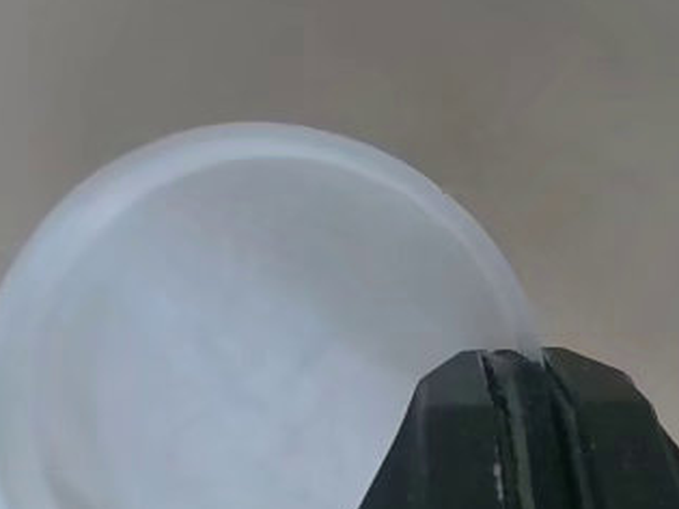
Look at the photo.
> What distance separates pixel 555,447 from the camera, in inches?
About 2.7 inches from the camera.
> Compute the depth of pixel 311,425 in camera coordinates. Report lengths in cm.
Approximately 10.9 centimeters.
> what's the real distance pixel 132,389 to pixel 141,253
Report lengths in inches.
The distance is about 0.7 inches.
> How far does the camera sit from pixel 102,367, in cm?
Estimated at 10.6 centimeters.
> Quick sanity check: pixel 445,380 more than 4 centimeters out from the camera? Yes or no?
Yes.
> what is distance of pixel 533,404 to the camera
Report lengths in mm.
That's 74 millimeters.
